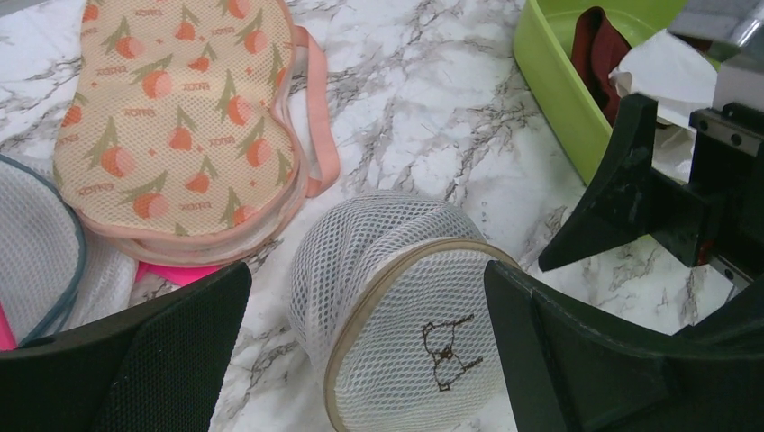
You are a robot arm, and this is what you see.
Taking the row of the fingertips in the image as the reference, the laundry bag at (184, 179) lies above it.
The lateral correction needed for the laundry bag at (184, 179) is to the left.
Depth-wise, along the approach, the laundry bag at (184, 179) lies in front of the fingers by 0.14 meters.
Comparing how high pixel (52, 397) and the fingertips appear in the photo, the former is lower.
